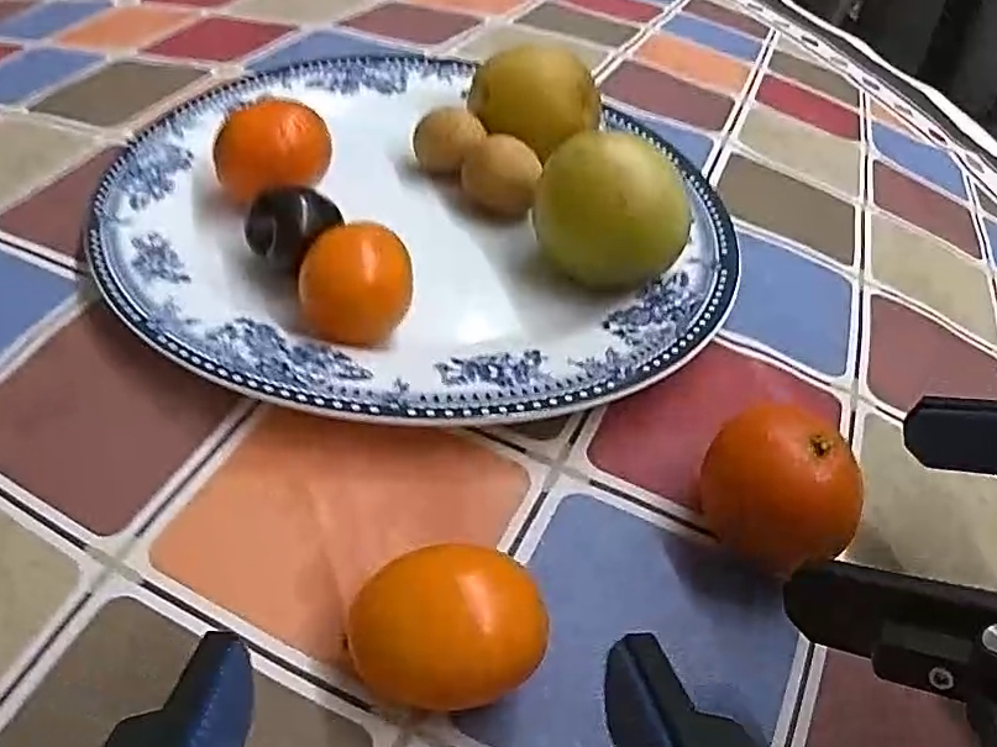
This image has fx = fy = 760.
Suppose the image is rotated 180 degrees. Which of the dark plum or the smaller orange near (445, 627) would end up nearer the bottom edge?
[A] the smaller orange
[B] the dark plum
B
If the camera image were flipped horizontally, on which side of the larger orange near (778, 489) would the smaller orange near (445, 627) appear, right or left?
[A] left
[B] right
B
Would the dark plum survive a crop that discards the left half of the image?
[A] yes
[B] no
B
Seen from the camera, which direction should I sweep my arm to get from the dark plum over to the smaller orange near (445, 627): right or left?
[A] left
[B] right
B
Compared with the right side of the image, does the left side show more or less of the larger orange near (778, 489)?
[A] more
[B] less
B
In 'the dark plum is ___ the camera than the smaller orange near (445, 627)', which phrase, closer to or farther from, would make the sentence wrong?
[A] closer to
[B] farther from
A
